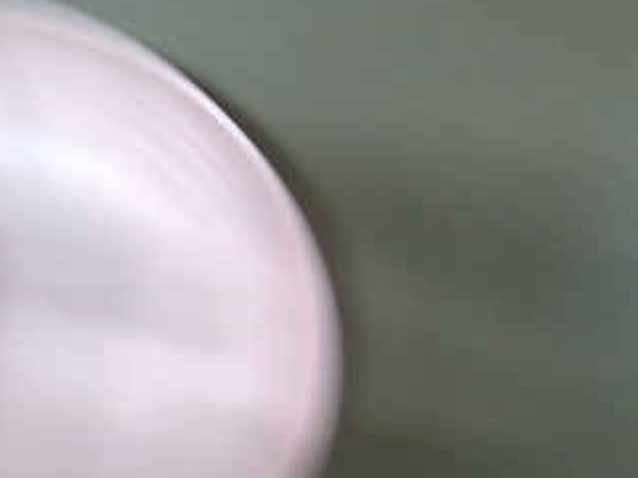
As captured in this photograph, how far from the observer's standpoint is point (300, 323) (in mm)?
248

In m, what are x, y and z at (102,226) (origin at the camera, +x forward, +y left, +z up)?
(0.252, 0.066, 0.003)

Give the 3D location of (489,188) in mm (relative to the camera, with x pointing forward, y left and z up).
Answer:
(260, -58, 17)

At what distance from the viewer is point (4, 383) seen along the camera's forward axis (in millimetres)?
258

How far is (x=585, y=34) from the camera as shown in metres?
0.254

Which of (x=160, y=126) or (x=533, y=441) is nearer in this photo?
(x=160, y=126)

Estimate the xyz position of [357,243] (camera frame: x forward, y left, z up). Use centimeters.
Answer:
(26.2, -1.4, -0.2)

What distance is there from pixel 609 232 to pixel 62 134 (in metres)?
0.180

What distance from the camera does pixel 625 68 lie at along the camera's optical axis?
25.6cm

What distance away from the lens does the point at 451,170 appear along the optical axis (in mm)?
259

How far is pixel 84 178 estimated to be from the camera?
0.250 meters

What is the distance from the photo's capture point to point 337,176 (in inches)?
10.19

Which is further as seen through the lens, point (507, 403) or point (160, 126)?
point (507, 403)

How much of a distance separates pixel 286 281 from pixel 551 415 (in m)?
0.110

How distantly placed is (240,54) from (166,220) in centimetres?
5.7

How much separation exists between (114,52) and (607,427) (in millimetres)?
207

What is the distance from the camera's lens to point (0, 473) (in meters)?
0.261

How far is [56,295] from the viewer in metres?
0.255

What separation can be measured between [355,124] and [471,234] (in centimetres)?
5.3

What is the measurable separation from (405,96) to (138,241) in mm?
97
